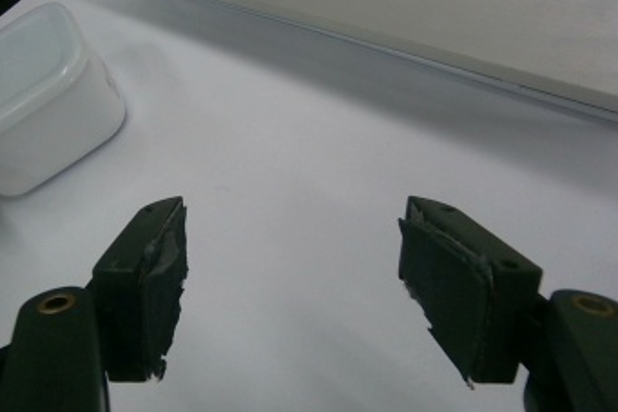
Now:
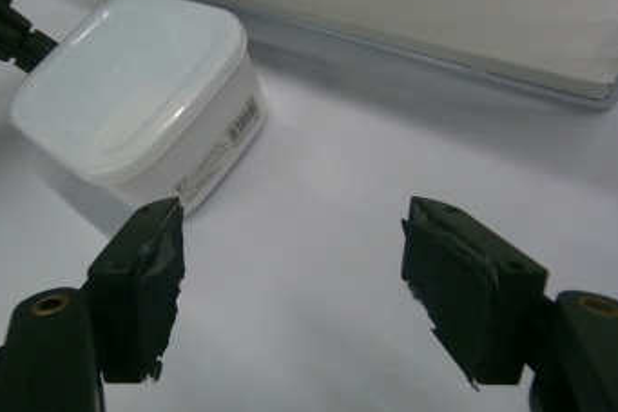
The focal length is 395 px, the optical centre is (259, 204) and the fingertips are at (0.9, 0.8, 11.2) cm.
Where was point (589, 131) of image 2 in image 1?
out of view
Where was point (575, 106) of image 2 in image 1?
[609, 122]
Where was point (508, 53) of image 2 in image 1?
[540, 67]
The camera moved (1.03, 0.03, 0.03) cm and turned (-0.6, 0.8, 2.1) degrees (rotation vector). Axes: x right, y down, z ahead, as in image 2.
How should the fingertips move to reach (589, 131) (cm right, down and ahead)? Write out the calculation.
Same point in image 1: out of view, so can't triangulate
Estimated depth ≈ 17.9 cm
Right of the camera ≈ 15.2 cm
Down from the camera ≈ -3.3 cm
Offset = (right, down, depth) − fingertips = (15.2, -3.3, 17.9) − (0.9, 0.8, 11.2) = (14.3, -4.1, 6.7) cm
Would the fingertips close on that exact spot? no
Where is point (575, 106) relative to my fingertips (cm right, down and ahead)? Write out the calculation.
Same point in image 1: (609, 122)
Lens distortion: small
With the camera's turn undone = (609, 122) rotated by (0.6, -0.8, -2.1) degrees = (597, 106)
Parallax in x = 597 − 575 = 22 px
Pixels from centre = 597 − 259 = 338 px
Depth = (focal length × move right − pixels from centre × move ahead) ÷ parallax = (395 × 1.03 − 338 × 0.03) ÷ 22 = (406.85 − 10.14) ÷ 22 = 396.71 ÷ 22 = 18.0 cm
Right of the camera ≈ 14.6 cm
Down from the camera ≈ -4.5 cm
Offset = (right, down, depth) − fingertips = (14.6, -4.5, 18.0) − (0.9, 0.8, 11.2) = (13.7, -5.3, 6.8) cm
Would the fingertips close on that exact spot? no
